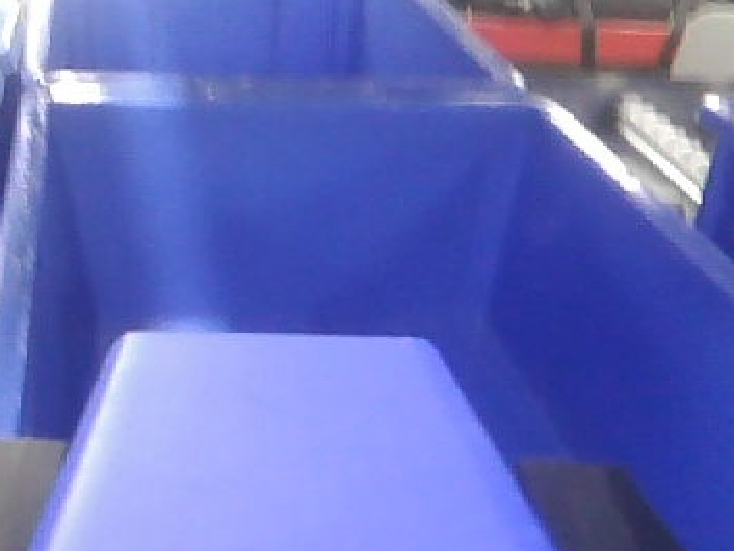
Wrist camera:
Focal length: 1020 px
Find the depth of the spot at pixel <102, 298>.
The camera is 688 millimeters from the spot at pixel <102, 298>.
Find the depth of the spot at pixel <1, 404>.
The camera is 348 millimeters from the spot at pixel <1, 404>.
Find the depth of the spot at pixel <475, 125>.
The camera is 697 millimeters from the spot at pixel <475, 125>.
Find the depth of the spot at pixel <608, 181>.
The camera is 599 millimeters from the spot at pixel <608, 181>.
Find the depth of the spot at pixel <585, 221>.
The camera is 621 millimeters from the spot at pixel <585, 221>.
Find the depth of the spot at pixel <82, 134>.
The camera is 636 millimeters from the spot at pixel <82, 134>.
